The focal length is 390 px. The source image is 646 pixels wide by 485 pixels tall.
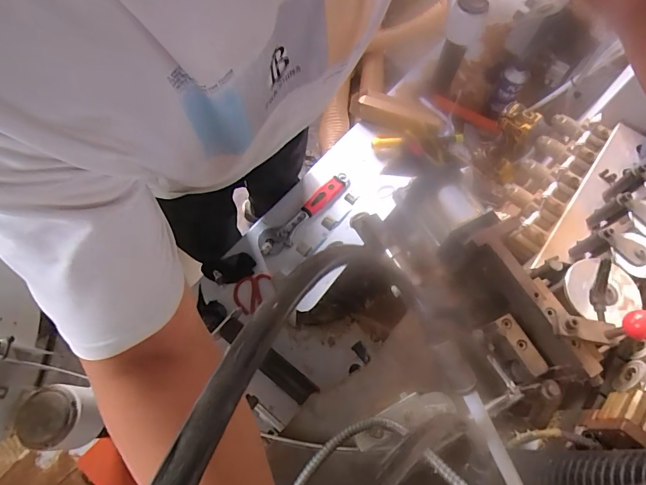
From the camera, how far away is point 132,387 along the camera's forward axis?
28.5cm

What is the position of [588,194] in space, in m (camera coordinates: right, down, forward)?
(0.459, -0.083, 0.680)

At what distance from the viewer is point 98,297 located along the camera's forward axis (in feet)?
0.794

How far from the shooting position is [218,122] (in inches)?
11.47

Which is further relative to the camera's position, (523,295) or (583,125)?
(583,125)

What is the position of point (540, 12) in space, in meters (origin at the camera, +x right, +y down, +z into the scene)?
(0.628, -0.664, 1.139)

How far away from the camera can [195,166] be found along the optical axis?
34.3 centimetres

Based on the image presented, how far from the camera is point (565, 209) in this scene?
66.8 centimetres

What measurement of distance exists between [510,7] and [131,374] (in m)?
1.587

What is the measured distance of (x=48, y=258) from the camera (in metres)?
0.222

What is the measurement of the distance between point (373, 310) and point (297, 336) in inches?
6.81

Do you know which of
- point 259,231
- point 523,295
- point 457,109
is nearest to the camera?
point 523,295

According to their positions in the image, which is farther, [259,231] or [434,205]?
[259,231]

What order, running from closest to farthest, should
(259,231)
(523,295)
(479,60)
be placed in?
(523,295) → (259,231) → (479,60)

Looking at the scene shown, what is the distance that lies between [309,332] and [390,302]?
0.186 m

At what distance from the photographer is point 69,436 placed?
50.1cm

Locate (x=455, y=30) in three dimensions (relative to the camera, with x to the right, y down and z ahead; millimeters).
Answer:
(329, -526, 979)

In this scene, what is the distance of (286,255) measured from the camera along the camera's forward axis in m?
0.901

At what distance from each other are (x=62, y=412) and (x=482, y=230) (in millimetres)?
600

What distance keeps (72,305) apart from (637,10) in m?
0.472

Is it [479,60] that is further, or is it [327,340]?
[479,60]

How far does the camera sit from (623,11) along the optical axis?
0.321 meters

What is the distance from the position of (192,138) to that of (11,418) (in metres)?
0.456
